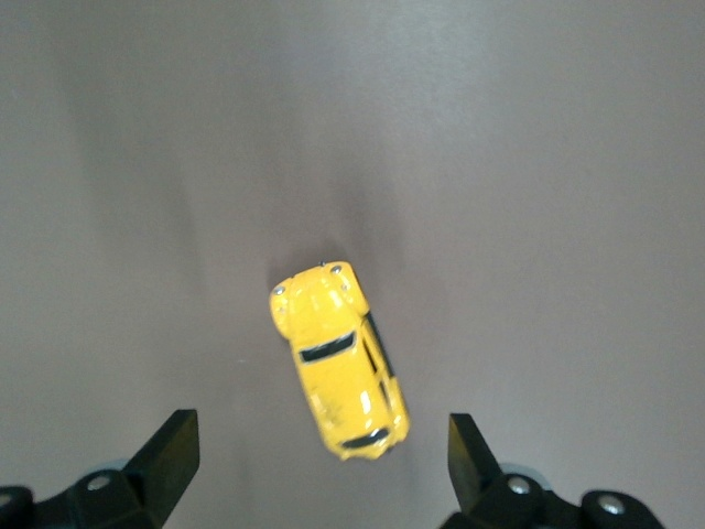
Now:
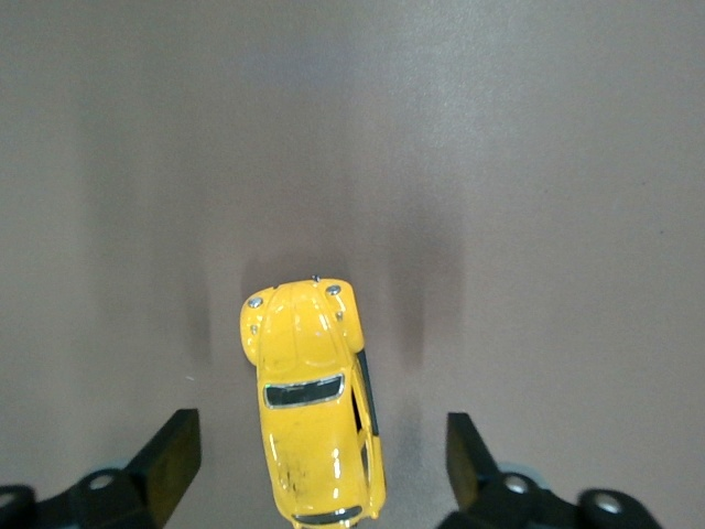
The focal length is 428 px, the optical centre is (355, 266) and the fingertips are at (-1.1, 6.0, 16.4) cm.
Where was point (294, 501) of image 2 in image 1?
[336, 431]
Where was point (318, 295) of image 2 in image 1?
[326, 276]
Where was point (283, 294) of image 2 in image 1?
[299, 281]
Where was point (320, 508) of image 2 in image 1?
[357, 434]
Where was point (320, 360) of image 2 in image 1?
[335, 324]
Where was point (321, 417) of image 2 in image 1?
[343, 364]
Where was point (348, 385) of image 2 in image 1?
[360, 338]
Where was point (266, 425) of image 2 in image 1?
[304, 378]
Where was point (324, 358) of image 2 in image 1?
[338, 322]
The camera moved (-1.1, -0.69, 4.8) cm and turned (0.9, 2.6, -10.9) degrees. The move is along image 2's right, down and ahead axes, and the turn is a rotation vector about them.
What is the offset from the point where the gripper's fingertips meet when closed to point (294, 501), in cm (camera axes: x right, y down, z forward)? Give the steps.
In image 1: (336, 431)
Lens distortion: small
With the camera's turn undone = (336, 431) rotated by (-0.9, -2.6, 10.9) degrees = (285, 431)
Disparity in y = 431 - 501 = -70 px
Pixels from centre = 431 - 266 = 165 px
Depth = (focal length · move down - pixels from centre · move ahead) / disparity = (428 · (-0.69) - 165 · 4.8) / (-70) = (-295.32 - 792) / (-70) = -1087.32 / (-70) = 15.5 cm
Right of the camera = (x - centre x) · depth / focal length = (294 - 355) · 15.5 / 428 = -2.2 cm
Down from the camera = (y - centre y) · depth / focal length = (501 - 266) · 15.5 / 428 = 8.5 cm
From the fingertips = (right, down, depth) - fingertips = (-2.2, 8.5, 15.5) - (-1.1, 6.0, 16.4) = (-1.1, 2.5, -0.9) cm
Between the fingers? no
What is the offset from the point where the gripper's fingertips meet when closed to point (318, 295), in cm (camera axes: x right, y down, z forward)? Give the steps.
In image 1: (326, 276)
Lens distortion: small
With the camera's turn undone = (326, 276) rotated by (-0.9, -2.6, 10.9) degrees = (305, 275)
Disparity in y = 275 - 295 = -20 px
Pixels from centre = 275 - 266 = 9 px
Depth = (focal length · move down - pixels from centre · move ahead) / disparity = (428 · (-0.69) - 9 · 4.8) / (-20) = (-295.32 - 43.2) / (-20) = -338.52 / (-20) = 16.9 cm
Right of the camera = (x - centre x) · depth / focal length = (318 - 355) · 16.9 / 428 = -1.5 cm
Down from the camera = (y - centre y) · depth / focal length = (295 - 266) · 16.9 / 428 = 1.1 cm
From the fingertips = (right, down, depth) - fingertips = (-1.5, 1.1, 16.9) - (-1.1, 6.0, 16.4) = (-0.4, -4.9, 0.5) cm
Between the fingers? no
